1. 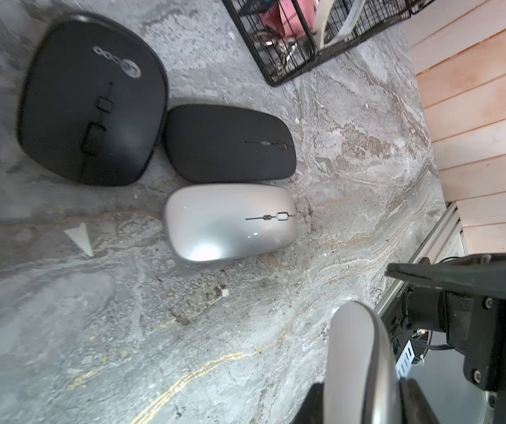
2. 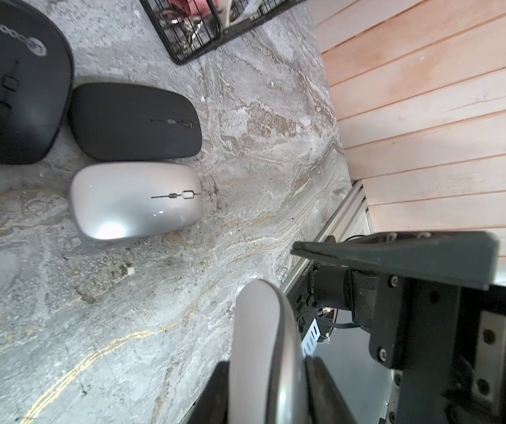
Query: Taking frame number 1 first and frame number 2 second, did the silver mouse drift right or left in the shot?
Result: Left.
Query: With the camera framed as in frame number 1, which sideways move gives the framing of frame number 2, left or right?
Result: Right.
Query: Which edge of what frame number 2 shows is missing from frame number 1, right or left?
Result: Right.
